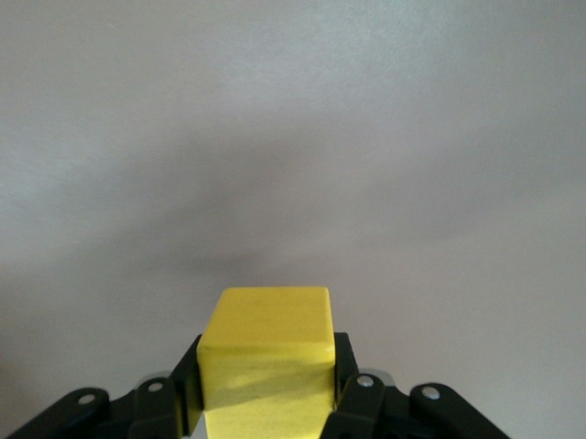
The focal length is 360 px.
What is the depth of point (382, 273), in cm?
30.2
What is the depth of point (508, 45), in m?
0.246
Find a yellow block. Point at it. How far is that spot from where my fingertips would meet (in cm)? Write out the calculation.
Where the fingertips would meet: pixel (271, 349), depth ≈ 16.4 cm
Yellow block: pixel (265, 349), depth ≈ 12.5 cm
Ahead = object depth − fingertip depth = 12.5 − 16.4 = -3.9 cm
Right of the fingertips ≈ 0.0 cm
Down from the fingertips ≈ -1.4 cm
Straight-line distance = √(ahead² + right² + down²) = √((-3.9)² + 0.0² + (-1.4)²) = 4.1 cm
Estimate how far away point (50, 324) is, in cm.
31.3
